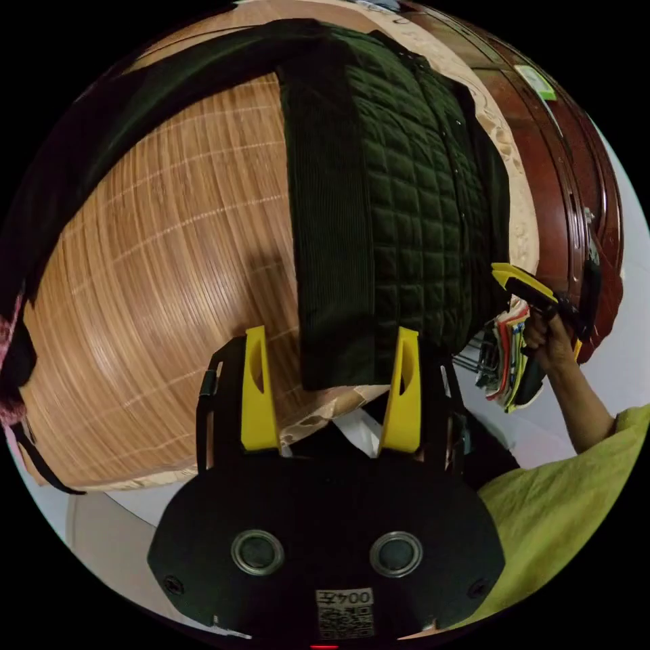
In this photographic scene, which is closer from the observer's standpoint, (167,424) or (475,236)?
(167,424)

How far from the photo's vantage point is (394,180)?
198 mm

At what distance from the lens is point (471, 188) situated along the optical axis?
0.270m

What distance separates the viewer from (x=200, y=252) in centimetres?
14.8

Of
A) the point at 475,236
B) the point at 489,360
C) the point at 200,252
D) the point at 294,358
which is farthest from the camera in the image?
the point at 489,360

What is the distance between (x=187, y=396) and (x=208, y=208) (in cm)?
19.5

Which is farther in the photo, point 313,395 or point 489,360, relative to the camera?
point 489,360

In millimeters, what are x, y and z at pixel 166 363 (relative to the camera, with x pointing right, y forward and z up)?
(-166, 155, -34)

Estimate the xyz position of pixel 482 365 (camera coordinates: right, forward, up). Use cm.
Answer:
(70.1, 67.8, -15.6)

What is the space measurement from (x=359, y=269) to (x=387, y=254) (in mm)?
47

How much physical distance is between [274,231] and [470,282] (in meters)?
0.381

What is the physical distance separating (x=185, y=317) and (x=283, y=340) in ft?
0.341

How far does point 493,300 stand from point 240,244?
59.1 cm

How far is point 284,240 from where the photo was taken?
0.580ft

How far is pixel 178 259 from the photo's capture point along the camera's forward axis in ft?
0.460

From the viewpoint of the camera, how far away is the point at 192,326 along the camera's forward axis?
0.160 meters

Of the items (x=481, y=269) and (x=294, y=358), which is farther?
(x=481, y=269)

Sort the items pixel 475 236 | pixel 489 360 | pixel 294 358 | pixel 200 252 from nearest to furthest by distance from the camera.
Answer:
pixel 200 252
pixel 294 358
pixel 475 236
pixel 489 360

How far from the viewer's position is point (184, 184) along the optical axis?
120mm

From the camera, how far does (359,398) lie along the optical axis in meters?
0.268

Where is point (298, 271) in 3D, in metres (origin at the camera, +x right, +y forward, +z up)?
(-0.028, 0.189, 0.061)

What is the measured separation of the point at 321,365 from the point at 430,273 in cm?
21.4

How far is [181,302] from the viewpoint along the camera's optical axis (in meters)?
0.151
